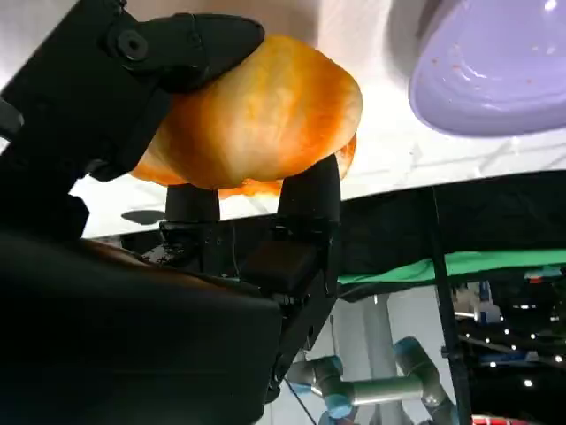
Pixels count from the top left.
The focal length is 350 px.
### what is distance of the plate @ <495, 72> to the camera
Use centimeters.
19.5 centimeters, roughly.

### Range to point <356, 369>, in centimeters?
It's 144.8 centimeters away.

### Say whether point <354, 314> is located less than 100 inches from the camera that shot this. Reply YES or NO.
YES

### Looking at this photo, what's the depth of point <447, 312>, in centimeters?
Close to 69.6 centimeters.

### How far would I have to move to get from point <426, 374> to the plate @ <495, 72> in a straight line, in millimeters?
1253 millimeters

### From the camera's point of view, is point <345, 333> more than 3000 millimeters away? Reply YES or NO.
NO

